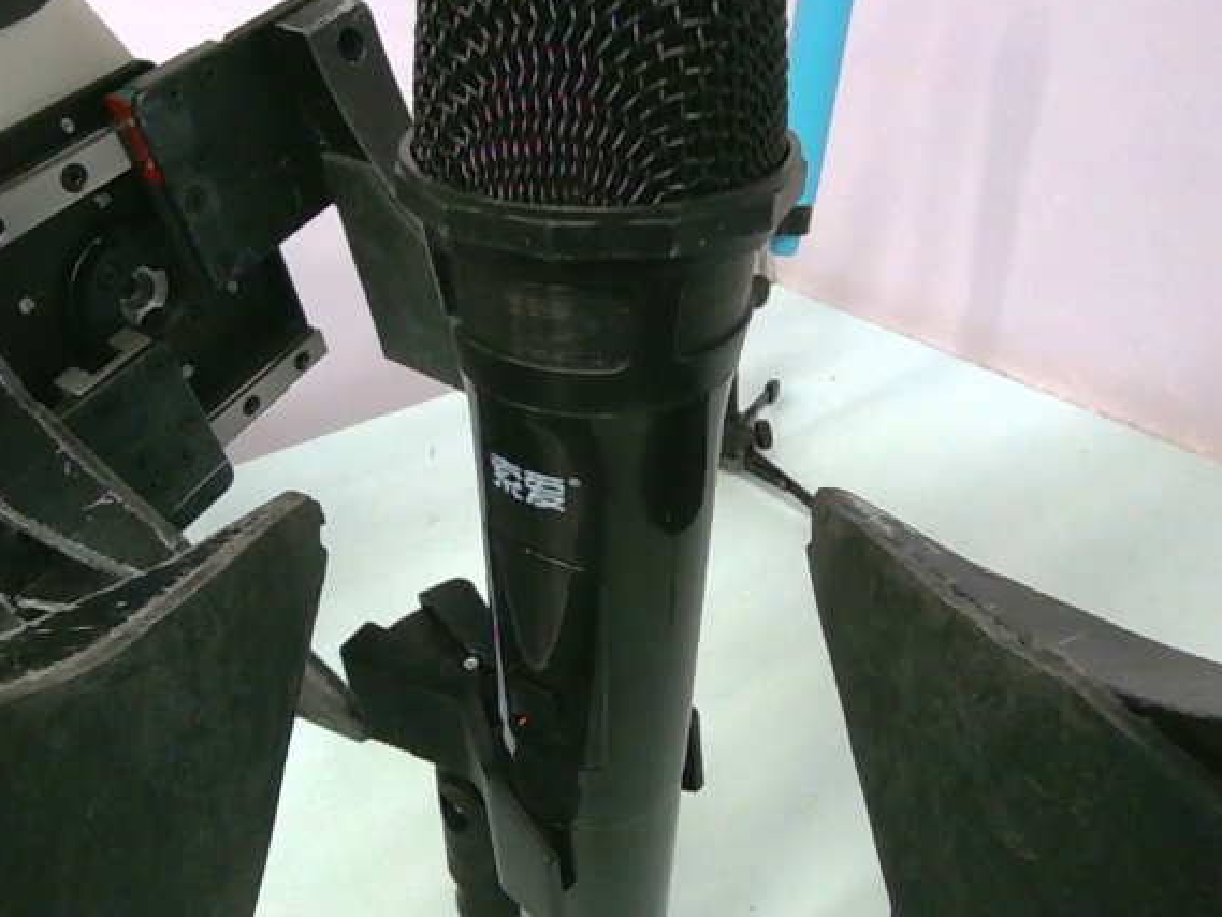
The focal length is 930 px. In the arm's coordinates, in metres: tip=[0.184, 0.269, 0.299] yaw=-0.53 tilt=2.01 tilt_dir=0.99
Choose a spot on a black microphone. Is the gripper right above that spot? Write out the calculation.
Black microphone: at (602, 175)
Going straight down, the gripper lands at: (596, 762)
Offset right in the image ~ 0.011 m
Offset up in the image ~ -0.018 m, after correcting for the viewing angle (in raw pixels, the point is above the landing spot)
Image right, in the arm's axes = (cos(yaw), sin(yaw)) = (cos(-0.53), sin(-0.53)) = (0.863, -0.506)
Image up, in the arm's axes = (-sin(yaw), cos(yaw)) = (0.506, 0.863)
Move = offset right * image right + offset up * image up = 0.011 * (0.863, -0.506) + (-0.018) * (0.506, 0.863) = (0.000, -0.021) m
Target = tip + move = (0.184, 0.269) + (0.000, -0.021) = (0.184, 0.248) m
Distance to move = sqrt(0.000**2 + (-0.021)**2) = 0.021 m
Lined up (within 0.02 m)? 0.021 >= 0.02, so no
